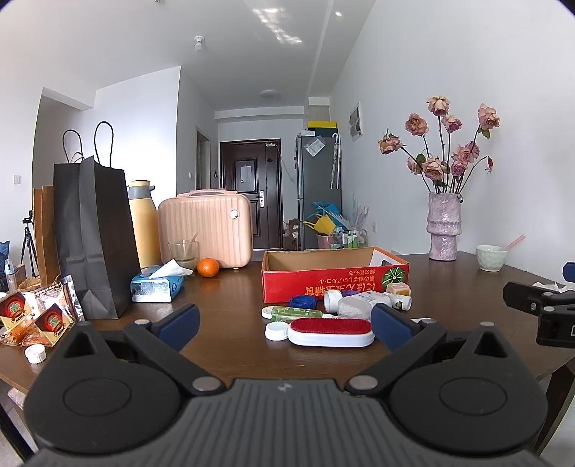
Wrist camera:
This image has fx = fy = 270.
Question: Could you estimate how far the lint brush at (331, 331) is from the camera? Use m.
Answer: 0.375

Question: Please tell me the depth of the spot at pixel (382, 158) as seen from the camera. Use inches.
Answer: 77.0

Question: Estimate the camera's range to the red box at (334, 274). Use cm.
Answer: 55.5

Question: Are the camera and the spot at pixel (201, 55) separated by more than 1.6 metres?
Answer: Yep.

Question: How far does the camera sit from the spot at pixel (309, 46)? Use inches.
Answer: 96.1

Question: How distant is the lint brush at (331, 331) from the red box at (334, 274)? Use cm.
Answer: 19.3

